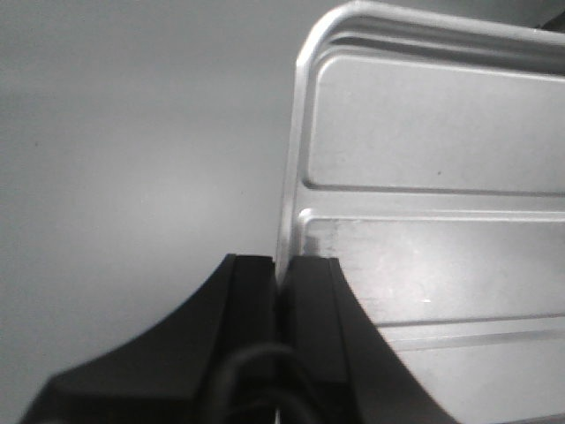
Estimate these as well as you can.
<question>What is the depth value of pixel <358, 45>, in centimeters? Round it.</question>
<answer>13</answer>
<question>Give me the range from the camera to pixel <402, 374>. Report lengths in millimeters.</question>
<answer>72</answer>
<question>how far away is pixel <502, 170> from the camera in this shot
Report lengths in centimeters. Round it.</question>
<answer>16</answer>
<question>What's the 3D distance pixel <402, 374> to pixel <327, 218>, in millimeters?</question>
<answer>72</answer>
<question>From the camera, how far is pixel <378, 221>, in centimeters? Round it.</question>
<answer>15</answer>
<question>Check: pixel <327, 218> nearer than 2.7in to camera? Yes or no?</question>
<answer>no</answer>
